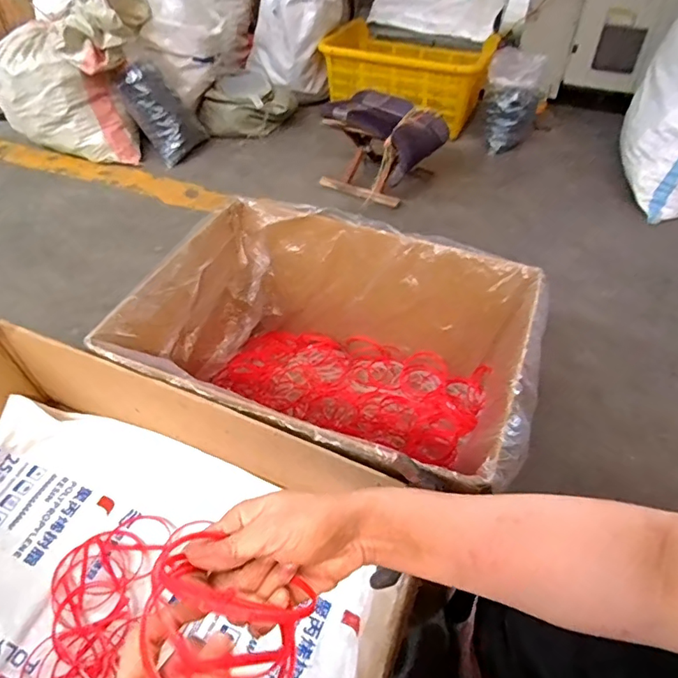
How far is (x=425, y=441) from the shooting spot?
952 millimetres

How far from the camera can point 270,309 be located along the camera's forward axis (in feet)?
3.528

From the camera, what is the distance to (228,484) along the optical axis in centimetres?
72.7

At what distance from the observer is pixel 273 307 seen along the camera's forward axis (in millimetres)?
1072

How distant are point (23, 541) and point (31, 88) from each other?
1.387 metres

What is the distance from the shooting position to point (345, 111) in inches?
55.62

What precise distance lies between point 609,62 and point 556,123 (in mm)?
249

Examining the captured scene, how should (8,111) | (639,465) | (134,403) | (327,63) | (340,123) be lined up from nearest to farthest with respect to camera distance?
(134,403) < (639,465) < (340,123) < (8,111) < (327,63)

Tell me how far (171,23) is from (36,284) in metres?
0.955

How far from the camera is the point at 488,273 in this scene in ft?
2.823

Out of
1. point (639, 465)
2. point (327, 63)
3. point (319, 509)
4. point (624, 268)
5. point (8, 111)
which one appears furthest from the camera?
point (327, 63)

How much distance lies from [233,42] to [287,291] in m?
1.476

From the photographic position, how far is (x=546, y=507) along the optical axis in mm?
353

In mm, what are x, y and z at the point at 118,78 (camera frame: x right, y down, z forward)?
(-677, -803, 1574)

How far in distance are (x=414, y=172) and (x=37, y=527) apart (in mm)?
1388

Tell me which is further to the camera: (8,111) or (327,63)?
(327,63)

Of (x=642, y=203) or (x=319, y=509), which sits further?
(x=642, y=203)

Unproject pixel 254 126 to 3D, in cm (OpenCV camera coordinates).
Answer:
(-29.7, -74.4, 178.9)

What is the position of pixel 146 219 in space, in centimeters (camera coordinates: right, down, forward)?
(-55.1, -34.1, 146.5)

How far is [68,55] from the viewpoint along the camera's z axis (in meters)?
1.489

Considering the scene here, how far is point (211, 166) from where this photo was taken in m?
1.673

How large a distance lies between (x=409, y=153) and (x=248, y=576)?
1317 mm

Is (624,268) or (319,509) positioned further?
(624,268)
